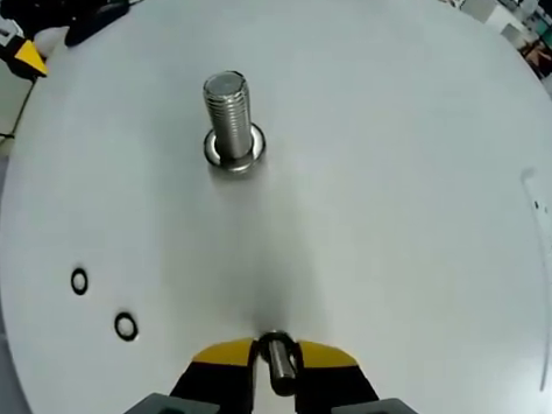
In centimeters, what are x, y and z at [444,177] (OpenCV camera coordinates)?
(13.3, -2.7, 16.4)

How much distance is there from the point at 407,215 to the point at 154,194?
0.167m

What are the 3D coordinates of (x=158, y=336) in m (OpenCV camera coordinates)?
(-0.069, 0.075, 0.120)

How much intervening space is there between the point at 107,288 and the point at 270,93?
0.178 meters

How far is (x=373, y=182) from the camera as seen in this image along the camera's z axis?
0.514 feet

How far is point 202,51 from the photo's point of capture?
7.51 inches

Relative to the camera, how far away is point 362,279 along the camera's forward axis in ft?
0.450

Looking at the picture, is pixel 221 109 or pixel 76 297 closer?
pixel 221 109

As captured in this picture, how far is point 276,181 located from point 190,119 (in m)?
0.079

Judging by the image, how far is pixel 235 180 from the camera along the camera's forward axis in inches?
5.96

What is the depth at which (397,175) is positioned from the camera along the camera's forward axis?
0.160 meters

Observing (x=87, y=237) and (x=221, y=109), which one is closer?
(x=221, y=109)

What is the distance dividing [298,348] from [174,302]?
0.255 ft

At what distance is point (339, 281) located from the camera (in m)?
0.136

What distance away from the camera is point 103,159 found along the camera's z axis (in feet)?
0.503

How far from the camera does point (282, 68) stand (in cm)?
18.5

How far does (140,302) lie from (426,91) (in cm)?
29.7

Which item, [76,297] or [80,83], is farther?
[80,83]

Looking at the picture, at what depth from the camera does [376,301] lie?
0.438 feet

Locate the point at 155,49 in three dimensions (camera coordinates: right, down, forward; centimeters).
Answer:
(-11.8, -16.5, 19.4)

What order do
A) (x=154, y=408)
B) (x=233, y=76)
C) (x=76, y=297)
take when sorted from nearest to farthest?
(x=154, y=408), (x=233, y=76), (x=76, y=297)

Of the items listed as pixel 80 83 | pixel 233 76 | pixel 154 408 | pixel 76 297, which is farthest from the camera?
pixel 80 83
